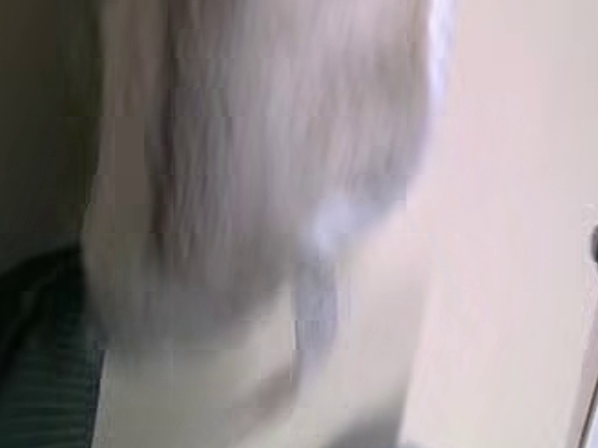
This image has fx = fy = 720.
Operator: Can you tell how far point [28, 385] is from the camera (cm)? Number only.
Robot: 6.6
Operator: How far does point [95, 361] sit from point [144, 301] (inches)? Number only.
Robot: 0.3
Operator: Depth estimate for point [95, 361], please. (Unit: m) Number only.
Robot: 0.076
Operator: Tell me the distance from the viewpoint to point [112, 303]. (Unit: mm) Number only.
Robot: 74
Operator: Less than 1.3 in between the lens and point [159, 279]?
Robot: No
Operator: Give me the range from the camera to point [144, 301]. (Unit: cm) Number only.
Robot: 7.4
